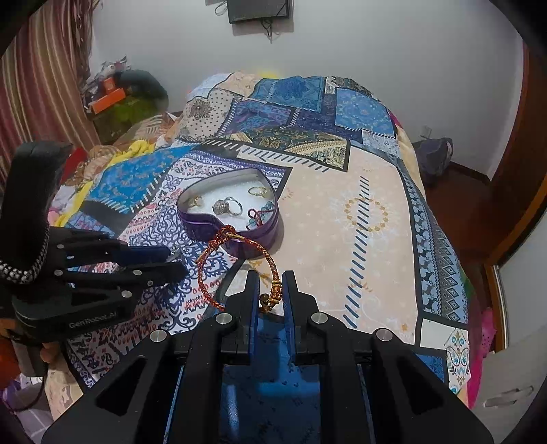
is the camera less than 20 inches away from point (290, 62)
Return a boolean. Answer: False
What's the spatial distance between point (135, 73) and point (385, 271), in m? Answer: ~1.927 metres
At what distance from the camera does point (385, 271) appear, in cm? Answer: ~17.4 centimetres
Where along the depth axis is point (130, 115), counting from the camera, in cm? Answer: ~124.2 centimetres
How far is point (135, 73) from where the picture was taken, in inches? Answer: ~42.9 inches
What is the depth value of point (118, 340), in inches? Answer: ~4.8 inches
